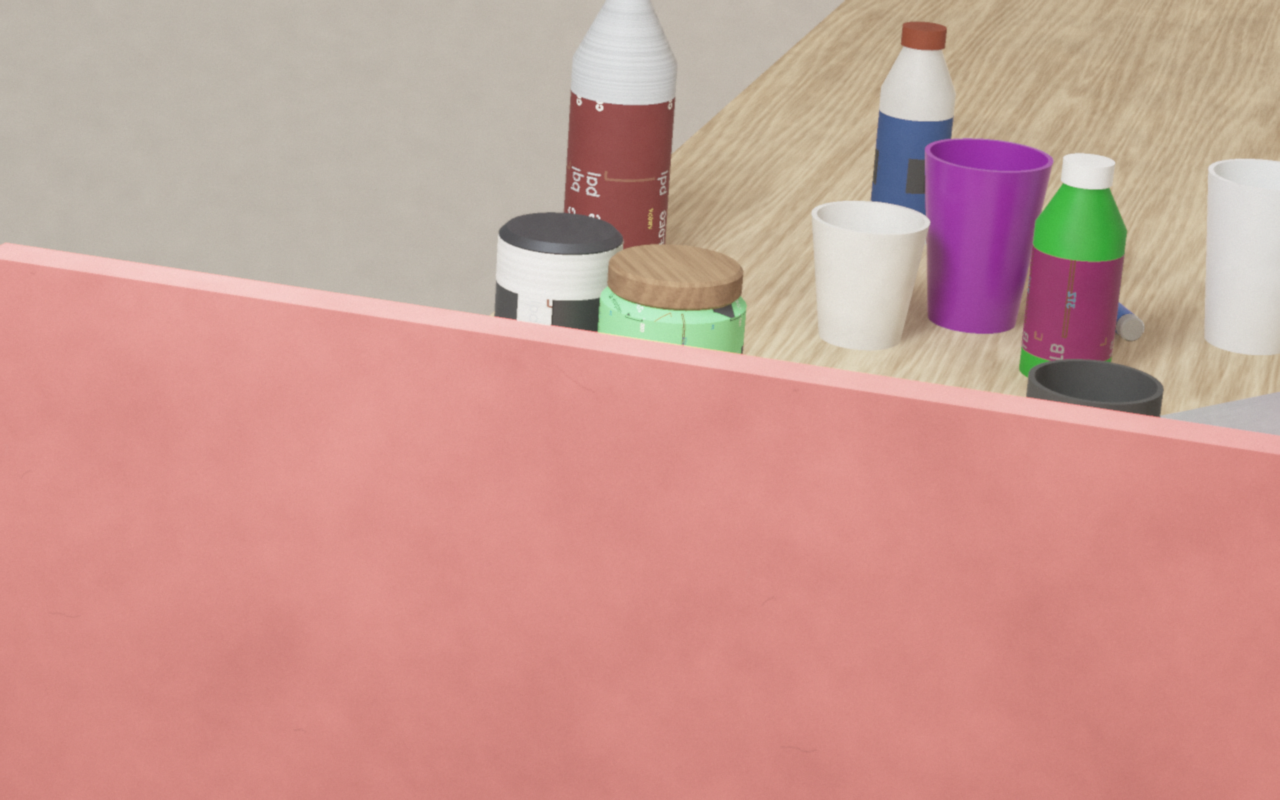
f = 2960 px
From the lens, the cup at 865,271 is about 1.8 meters away.
